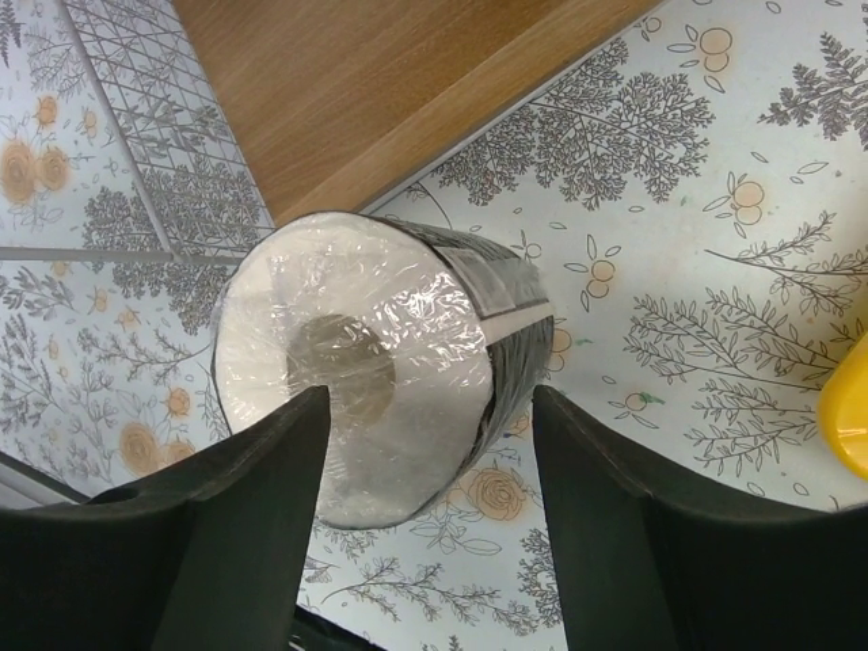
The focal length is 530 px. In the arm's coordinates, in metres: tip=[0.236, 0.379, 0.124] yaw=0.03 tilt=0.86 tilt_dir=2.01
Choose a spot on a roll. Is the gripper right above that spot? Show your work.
Roll: pixel (423, 324)
Spot straight below the gripper: (433, 398)
Gap right in the picture ≈ -0.003 m
Gap up in the picture ≈ 0.021 m
Picture right, in the arm's axes = (cos(yaw), sin(yaw)) = (cos(0.03), sin(0.03)) = (1.000, 0.030)
Picture up, in the arm's axes = (-sin(yaw), cos(yaw)) = (-0.030, 1.000)
Move = gap right × picture right + gap up × picture up = -0.003 × (1.000, 0.030) + 0.021 × (-0.030, 1.000) = (-0.004, 0.021) m
Goal = tip + move = (0.236, 0.379) + (-0.004, 0.021) = (0.232, 0.400) m
Distance to move = √((-0.004)² + 0.021²) = 0.021 m
Lined up (within 0.02 m)? 0.021 ≥ 0.02, so no
